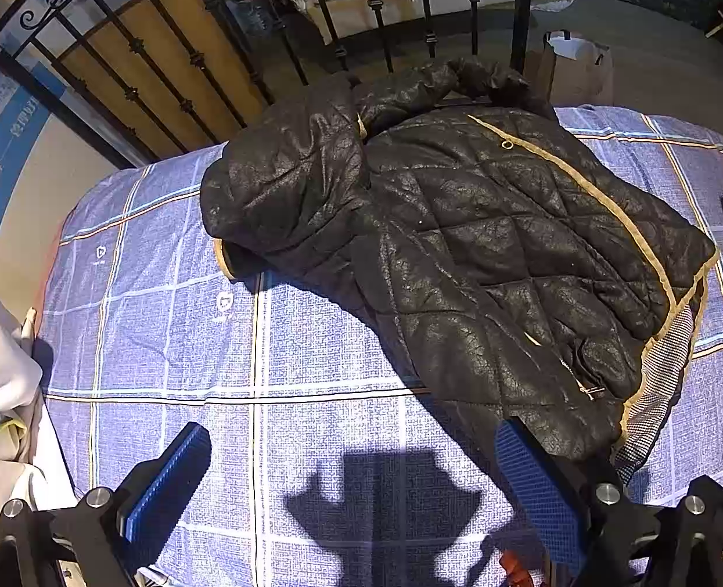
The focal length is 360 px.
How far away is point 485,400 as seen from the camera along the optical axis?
0.212 metres

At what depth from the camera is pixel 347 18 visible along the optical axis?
96.7cm

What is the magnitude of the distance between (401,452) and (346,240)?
0.603ft

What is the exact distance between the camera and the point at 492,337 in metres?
0.225

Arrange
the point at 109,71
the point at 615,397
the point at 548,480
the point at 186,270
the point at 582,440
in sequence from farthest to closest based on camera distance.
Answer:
the point at 109,71
the point at 186,270
the point at 615,397
the point at 582,440
the point at 548,480

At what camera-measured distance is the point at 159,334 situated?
395 mm

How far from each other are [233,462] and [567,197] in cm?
39.8

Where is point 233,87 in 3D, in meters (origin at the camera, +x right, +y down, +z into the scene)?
(-0.338, -0.559, 0.806)

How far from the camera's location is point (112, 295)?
44.8 cm

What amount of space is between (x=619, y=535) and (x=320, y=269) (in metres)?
0.293

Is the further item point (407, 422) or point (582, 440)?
point (407, 422)

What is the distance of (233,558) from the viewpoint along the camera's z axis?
0.872 ft

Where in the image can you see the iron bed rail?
[427,7]

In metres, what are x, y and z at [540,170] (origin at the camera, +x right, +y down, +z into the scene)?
(0.158, -0.111, 0.277)

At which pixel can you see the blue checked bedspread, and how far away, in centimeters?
[250, 346], 35.7 centimeters

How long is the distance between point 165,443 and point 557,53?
1.204m

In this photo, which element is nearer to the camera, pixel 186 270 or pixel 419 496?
pixel 419 496

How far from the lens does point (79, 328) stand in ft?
1.457

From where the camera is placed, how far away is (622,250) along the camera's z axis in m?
0.250
